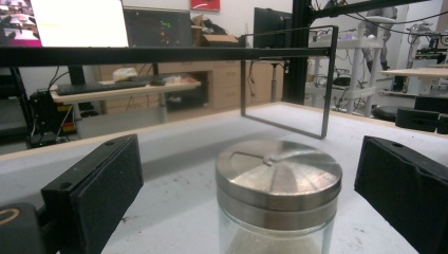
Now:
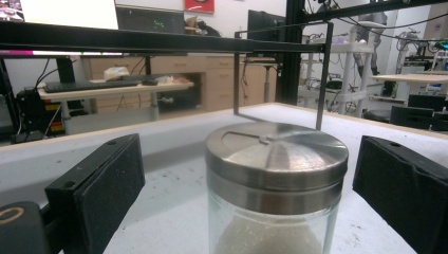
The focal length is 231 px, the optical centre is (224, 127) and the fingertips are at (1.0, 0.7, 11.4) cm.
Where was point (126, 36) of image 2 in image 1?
[133, 52]
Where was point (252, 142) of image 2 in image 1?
[256, 163]
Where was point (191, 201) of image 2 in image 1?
[202, 205]
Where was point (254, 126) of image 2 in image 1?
[258, 145]
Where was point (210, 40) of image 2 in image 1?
[217, 51]
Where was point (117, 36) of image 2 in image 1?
[125, 53]
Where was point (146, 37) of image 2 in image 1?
[153, 52]
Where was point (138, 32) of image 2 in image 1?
[146, 48]
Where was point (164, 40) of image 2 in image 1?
[171, 54]
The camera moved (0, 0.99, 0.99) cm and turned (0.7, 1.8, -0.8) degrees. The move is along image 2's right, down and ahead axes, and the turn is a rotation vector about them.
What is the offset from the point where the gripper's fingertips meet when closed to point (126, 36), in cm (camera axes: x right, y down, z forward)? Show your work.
Match in image 1: (133, 52)
Lens distortion: small
With the camera's turn undone = (133, 52) rotated by (-0.7, -1.8, 0.8) degrees = (126, 53)
Disparity in y = 53 − 36 = 17 px
Pixels from centre = 53 − 127 = -74 px
Depth = (focal length × move down − pixels from centre × move ahead) / disparity = (231 × 0.99 − (-74) × 0.99) / 17 = (228.69 − (-73.26)) / 17 = 301.95 / 17 = 17.8 cm
Right of the camera = (x − centre x) × depth / focal length = (126 − 224) × 17.8 / 231 = -7.6 cm
Down from the camera = (y − centre y) × depth / focal length = (36 − 127) × 17.8 / 231 = -7.0 cm
Offset = (right, down, depth) − fingertips = (-7.6, -7.0, 17.8) − (1.0, 0.7, 11.4) = (-8.6, -7.7, 6.4) cm
Would closing now pinch that exact spot? no
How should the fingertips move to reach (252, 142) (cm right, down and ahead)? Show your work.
Match in image 1: (256, 163)
Lens distortion: small
With the camera's turn undone = (256, 163) rotated by (-0.7, -1.8, 0.8) degrees = (248, 166)
Disparity in y = 166 − 142 = 24 px
Pixels from centre = 166 − 127 = 39 px
Depth = (focal length × move down − pixels from centre × move ahead) / disparity = (231 × 0.99 − 39 × 0.99) / 24 = (228.69 − 38.61) / 24 = 190.08 / 24 = 7.9 cm
Right of the camera = (x − centre x) × depth / focal length = (252 − 224) × 7.9 / 231 = 1.0 cm
Down from the camera = (y − centre y) × depth / focal length = (142 − 127) × 7.9 / 231 = 0.5 cm
Offset = (right, down, depth) − fingertips = (1.0, 0.5, 7.9) − (1.0, 0.7, 11.4) = (0.0, -0.2, -3.5) cm
Would closing now pinch that exact spot? maybe
